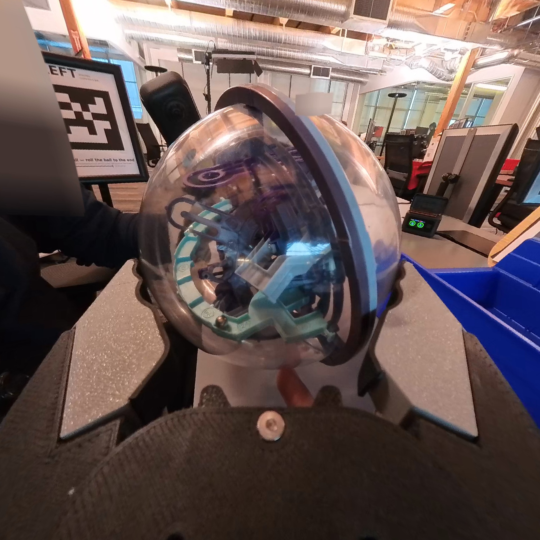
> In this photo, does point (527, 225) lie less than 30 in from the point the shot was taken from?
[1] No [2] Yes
2
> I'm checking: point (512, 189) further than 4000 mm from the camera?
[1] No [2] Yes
1
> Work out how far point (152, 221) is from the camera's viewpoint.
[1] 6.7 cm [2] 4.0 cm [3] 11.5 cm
3
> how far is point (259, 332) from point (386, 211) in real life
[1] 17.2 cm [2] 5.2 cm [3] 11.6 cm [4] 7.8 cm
4
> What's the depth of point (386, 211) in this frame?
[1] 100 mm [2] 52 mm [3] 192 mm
1
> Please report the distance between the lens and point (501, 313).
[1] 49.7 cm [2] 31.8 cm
2
